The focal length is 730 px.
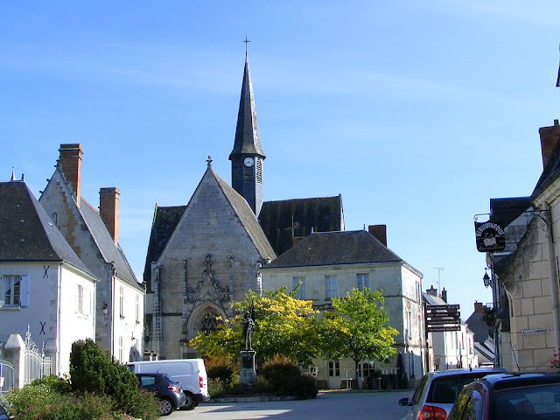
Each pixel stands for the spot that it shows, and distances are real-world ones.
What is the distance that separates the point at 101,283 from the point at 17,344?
1154cm

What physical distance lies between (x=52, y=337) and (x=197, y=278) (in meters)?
17.0

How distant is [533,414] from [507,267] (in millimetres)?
11280

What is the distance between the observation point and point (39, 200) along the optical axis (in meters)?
30.3

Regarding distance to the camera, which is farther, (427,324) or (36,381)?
(427,324)

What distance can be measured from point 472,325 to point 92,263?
58573mm

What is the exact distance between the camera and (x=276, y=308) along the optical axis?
30.9 metres

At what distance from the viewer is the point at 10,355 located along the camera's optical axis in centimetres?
1838

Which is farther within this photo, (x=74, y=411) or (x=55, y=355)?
(x=55, y=355)

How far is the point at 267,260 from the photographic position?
37.9 meters

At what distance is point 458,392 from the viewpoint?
850 cm

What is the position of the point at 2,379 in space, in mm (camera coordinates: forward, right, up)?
(17031, -6519, -3973)

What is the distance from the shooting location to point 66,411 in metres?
12.5

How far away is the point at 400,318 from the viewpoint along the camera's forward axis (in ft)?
115

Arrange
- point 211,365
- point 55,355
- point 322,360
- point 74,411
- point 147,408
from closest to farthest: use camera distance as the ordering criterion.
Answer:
point 74,411 → point 147,408 → point 55,355 → point 211,365 → point 322,360

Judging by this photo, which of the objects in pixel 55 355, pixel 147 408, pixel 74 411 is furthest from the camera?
pixel 55 355

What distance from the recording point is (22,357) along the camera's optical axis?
18516 millimetres

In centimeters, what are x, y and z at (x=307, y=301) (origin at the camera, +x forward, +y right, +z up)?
(3275, 124, -413)

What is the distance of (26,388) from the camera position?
14.6m

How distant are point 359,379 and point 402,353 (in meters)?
2.89

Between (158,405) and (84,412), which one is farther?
(158,405)

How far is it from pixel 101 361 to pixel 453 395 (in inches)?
332

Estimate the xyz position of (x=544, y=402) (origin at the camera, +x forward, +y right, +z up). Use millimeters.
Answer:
(4395, 1603, -1163)
